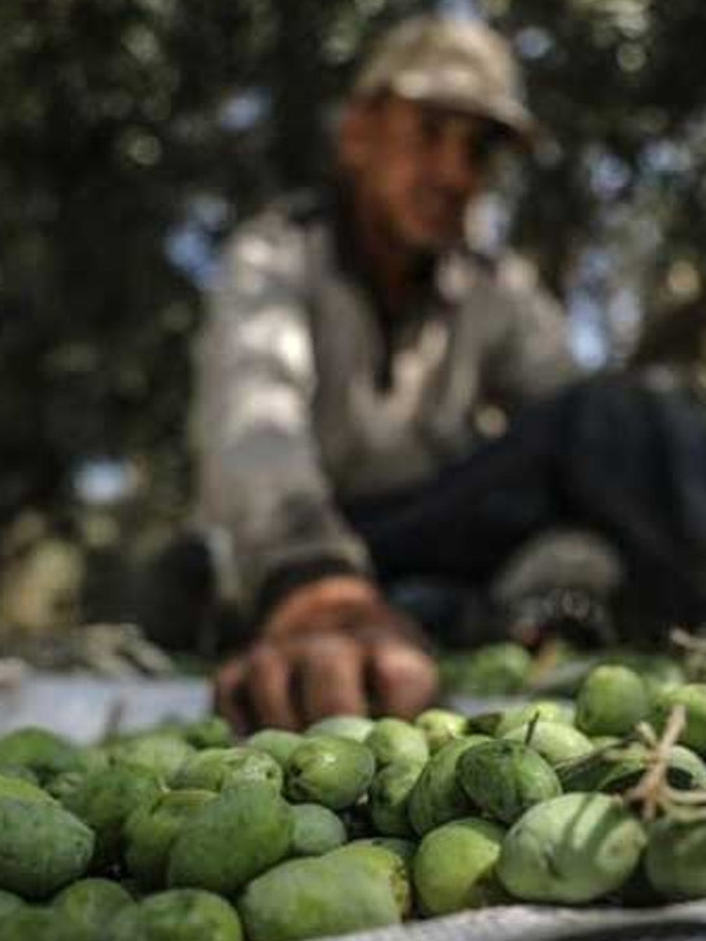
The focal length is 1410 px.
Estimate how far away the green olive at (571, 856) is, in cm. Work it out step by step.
Opposite edges: (500, 848), (643, 848)
True size ≈ 2.3 cm
Size in pixels = 643 − 500 = 143 px
Depth = focal length × true size ÷ size in pixels = 1410 × 2.3 ÷ 143 = 22.7 cm
